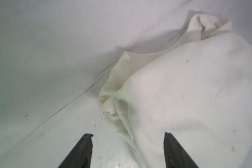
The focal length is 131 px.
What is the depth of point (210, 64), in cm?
19.5
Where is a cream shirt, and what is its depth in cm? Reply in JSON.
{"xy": [193, 99], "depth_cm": 18.0}
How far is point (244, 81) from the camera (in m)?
0.222
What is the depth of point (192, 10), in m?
0.210
